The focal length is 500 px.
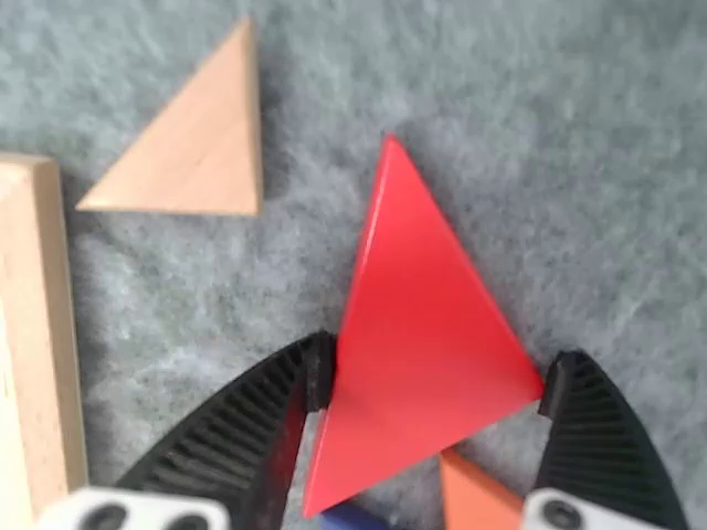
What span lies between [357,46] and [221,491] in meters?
0.08

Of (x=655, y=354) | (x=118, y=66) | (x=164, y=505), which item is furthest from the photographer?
(x=655, y=354)

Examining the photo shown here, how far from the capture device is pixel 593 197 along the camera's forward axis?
0.330 feet

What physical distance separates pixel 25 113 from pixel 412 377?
93mm

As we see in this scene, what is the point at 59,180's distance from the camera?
10.0cm

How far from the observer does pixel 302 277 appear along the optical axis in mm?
107

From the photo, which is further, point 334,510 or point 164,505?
point 334,510

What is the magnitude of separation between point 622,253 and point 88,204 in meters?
0.11

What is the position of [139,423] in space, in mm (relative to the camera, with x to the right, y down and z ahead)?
(-50, 39, 121)

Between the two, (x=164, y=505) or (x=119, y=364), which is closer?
(x=164, y=505)

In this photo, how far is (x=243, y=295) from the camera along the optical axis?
109mm

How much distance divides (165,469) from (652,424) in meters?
0.11

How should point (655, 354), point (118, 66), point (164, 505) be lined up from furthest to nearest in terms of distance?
point (655, 354), point (118, 66), point (164, 505)

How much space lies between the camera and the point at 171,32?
90 mm

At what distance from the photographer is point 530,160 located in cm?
9.8

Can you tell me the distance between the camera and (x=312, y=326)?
4.38 inches

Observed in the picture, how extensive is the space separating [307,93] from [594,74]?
0.05 m

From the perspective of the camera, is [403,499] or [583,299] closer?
[583,299]

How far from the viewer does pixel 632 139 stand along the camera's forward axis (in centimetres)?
9.7

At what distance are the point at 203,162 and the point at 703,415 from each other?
0.13 m

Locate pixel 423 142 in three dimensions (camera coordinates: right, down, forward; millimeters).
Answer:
(15, -23, 97)

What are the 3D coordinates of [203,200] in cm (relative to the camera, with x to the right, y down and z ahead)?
(-2.6, -1.1, 9.2)

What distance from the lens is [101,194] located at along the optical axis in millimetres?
92
